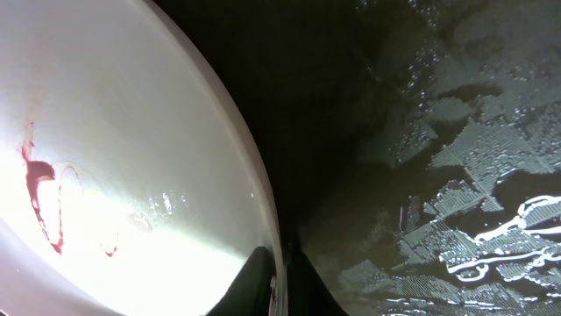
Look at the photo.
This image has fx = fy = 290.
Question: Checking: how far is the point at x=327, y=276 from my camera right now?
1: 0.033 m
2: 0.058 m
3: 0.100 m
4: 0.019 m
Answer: 3

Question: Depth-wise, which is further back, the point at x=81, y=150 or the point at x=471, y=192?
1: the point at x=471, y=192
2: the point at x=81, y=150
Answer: 2

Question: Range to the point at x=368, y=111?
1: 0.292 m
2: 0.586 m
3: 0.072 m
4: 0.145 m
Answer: 3

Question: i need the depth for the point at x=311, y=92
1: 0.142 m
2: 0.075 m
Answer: 2

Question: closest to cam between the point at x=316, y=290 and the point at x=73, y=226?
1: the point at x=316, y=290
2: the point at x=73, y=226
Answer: 1

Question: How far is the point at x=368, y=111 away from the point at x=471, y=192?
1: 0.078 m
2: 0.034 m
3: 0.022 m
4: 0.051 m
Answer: 2

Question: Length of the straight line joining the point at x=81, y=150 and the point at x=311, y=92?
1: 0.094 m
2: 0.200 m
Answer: 1

